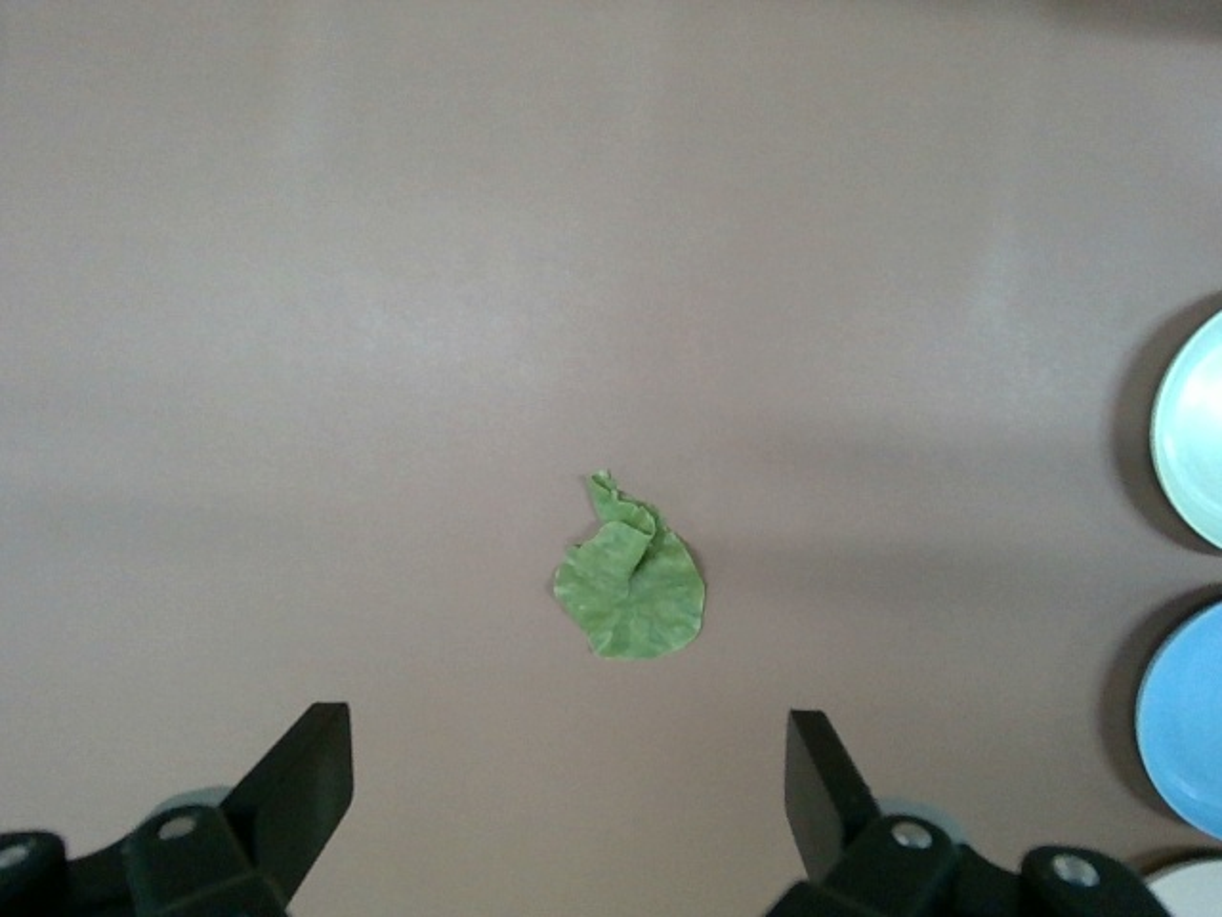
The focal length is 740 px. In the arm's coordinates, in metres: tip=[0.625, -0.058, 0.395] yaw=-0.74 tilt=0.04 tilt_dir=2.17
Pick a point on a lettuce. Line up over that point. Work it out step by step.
Lettuce: pixel (631, 575)
Going straight down, the gripper lands at: (624, 509)
Offset right in the image ≈ 0.004 m
Offset up in the image ≈ -0.052 m
Image right, in the arm's axes = (cos(yaw), sin(yaw)) = (cos(-0.74), sin(-0.74)) = (0.738, -0.674)
Image up, in the arm's axes = (-sin(yaw), cos(yaw)) = (0.674, 0.738)
Move = offset right × image right + offset up × image up = 0.004 × (0.738, -0.674) + (-0.052) × (0.674, 0.738) = (-0.032, -0.041) m
New position = tip + move = (0.625, -0.058) + (-0.032, -0.041) = (0.593, -0.099) m
Distance to move = √((-0.032)² + (-0.041)²) = 0.052 m
Lined up before moving (within 0.02 m)? 0.052 ≥ 0.02, so no
